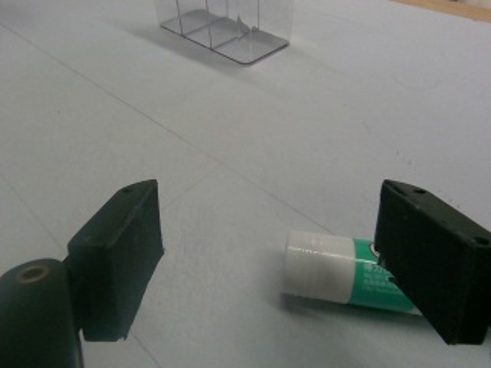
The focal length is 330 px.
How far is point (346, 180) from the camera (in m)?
0.189
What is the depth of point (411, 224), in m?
0.083
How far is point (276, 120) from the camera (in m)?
0.227
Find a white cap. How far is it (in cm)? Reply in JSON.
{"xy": [319, 256], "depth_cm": 13.2}
